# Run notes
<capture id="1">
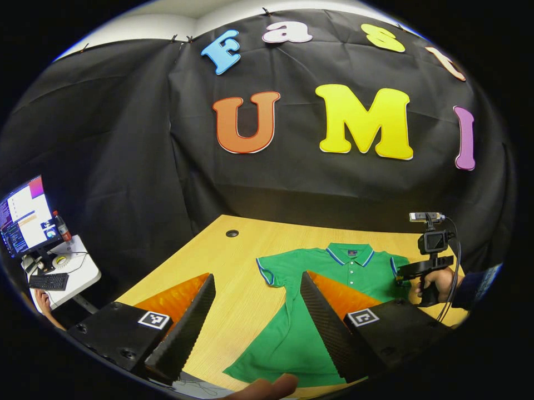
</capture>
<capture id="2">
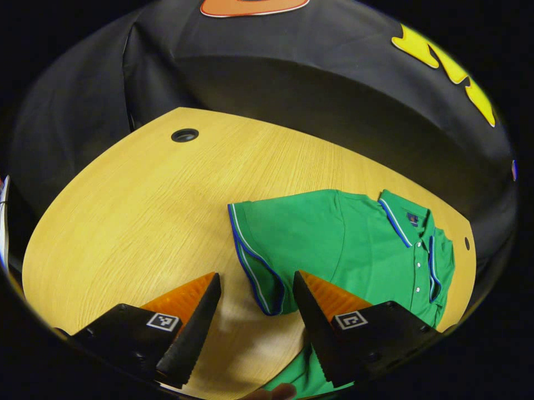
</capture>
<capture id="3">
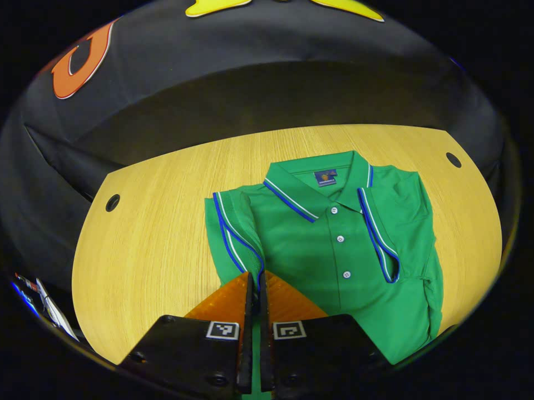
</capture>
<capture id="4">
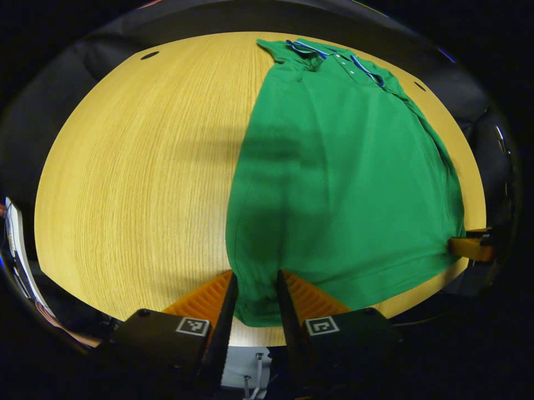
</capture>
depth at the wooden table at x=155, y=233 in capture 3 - 9.3 inches.
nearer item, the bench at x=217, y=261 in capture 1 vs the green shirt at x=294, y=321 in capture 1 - The green shirt.
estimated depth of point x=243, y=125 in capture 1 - 25.9 inches.
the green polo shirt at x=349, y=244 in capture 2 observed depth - 7.6 inches.
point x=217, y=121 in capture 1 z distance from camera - 27.2 inches.
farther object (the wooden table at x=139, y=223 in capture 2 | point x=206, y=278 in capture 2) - The wooden table at x=139, y=223 in capture 2.
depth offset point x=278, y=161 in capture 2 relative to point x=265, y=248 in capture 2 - 4.1 inches.
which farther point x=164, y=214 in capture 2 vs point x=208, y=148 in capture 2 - Point x=208, y=148 in capture 2.
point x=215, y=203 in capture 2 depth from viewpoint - 7.9 inches.
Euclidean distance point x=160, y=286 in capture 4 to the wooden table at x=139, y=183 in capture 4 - 4.7 inches.
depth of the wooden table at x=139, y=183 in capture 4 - 5.9 inches.
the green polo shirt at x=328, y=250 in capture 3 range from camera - 7.3 inches.
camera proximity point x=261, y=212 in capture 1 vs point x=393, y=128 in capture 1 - Point x=393, y=128 in capture 1.
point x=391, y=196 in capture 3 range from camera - 8.2 inches.
